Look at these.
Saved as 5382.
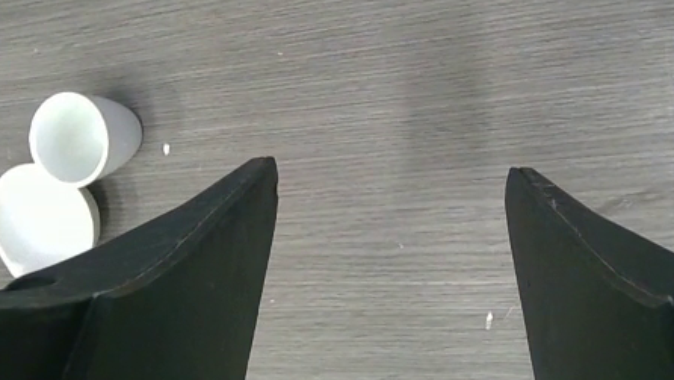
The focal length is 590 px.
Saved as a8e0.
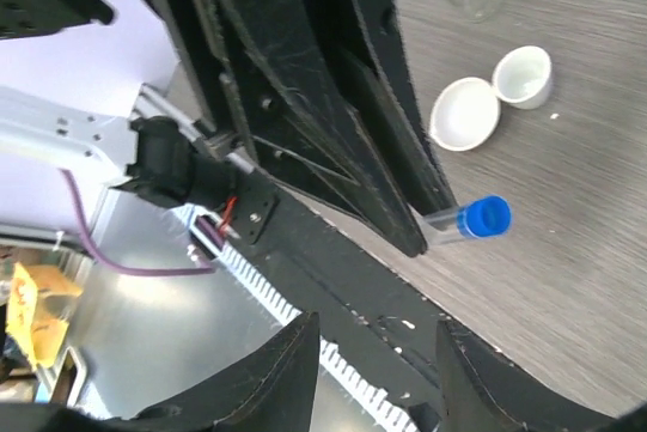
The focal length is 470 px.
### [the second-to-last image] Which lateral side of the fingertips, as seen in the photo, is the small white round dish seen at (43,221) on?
left

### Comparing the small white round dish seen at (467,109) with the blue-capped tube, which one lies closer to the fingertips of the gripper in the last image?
the blue-capped tube

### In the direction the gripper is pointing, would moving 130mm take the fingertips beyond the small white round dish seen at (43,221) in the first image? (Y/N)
Y

